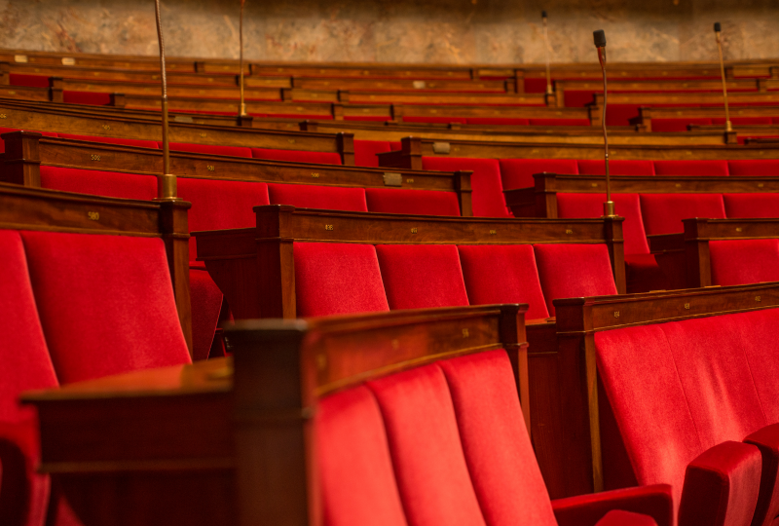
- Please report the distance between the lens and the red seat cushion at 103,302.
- 3.65 meters.
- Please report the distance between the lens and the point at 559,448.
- 4.41 meters.
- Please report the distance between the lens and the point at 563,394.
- 4.40 meters.
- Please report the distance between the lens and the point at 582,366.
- 4.31 meters.
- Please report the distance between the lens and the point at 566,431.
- 4.40 meters.
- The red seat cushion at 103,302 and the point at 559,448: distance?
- 1.77 meters.
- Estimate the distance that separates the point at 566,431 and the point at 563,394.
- 0.14 meters.
